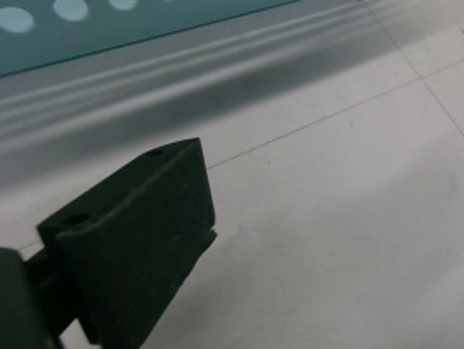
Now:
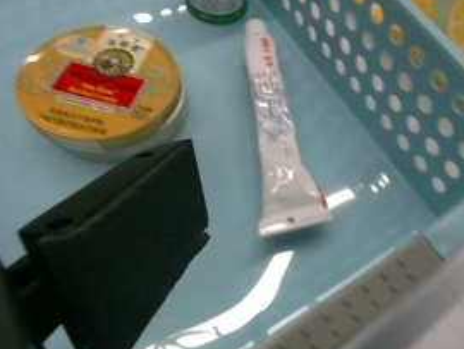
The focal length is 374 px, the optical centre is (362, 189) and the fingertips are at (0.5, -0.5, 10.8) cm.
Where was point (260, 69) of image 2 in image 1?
out of view
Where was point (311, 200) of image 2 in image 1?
out of view
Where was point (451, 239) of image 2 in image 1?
out of view
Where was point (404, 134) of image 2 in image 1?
out of view
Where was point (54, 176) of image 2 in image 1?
out of view
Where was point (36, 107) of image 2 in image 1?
out of view
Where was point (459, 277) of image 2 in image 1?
[403, 29]
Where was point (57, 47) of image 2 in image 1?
out of view
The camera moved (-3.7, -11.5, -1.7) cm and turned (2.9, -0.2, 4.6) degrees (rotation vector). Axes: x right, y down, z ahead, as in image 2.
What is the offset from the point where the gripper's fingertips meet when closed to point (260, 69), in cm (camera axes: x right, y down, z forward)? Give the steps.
Match in image 1: out of view, so can't triangulate
Estimated depth ~ 20.5 cm
Right of the camera = (x - centre x) * depth / focal length = (260 - 362) * 20.5 / 374 = -5.6 cm
Down from the camera = (y - centre y) * depth / focal length = (69 - 189) * 20.5 / 374 = -6.6 cm
From the fingertips = (right, down, depth) - fingertips = (-5.6, -6.6, 20.5) - (0.5, -0.5, 10.8) = (-6.1, -6.1, 9.7) cm
If I closed now, would that point be between the fingertips? no
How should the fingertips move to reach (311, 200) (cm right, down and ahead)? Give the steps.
Match in image 1: out of view, so can't triangulate
Estimated depth ~ 17.9 cm
Right of the camera = (x - centre x) * depth / focal length = (311 - 362) * 17.9 / 374 = -2.4 cm
Down from the camera = (y - centre y) * depth / focal length = (200 - 189) * 17.9 / 374 = 0.5 cm
From the fingertips = (right, down, depth) - fingertips = (-2.4, 0.5, 17.9) - (0.5, -0.5, 10.8) = (-2.9, 1.0, 7.1) cm
If I closed now, would that point be between the fingertips? no
